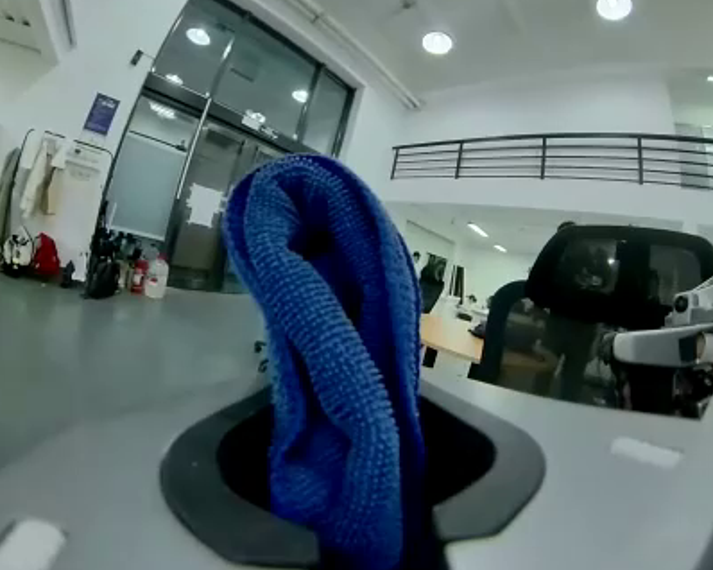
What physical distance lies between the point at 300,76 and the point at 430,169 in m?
2.92

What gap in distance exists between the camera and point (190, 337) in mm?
2128

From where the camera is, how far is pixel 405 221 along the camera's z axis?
5913mm

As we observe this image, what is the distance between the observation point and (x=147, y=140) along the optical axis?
97.98 inches

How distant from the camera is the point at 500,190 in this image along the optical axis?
3.79 meters

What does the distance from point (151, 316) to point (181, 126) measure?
2.43 metres

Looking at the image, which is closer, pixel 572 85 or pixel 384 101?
pixel 572 85

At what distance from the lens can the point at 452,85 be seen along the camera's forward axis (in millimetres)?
4327

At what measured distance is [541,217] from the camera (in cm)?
373.3

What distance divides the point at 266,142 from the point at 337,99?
1867mm

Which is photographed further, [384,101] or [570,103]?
[384,101]

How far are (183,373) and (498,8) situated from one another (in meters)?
5.68

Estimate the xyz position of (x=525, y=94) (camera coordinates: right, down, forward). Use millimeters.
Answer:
(2982, -3146, 3494)

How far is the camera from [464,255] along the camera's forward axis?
6.73 m

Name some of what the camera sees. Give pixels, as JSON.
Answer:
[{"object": "blue cloth", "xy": [317, 309]}]

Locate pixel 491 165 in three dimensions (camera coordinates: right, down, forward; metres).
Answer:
(2.274, -1.908, 3.939)

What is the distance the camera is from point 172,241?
308.6cm
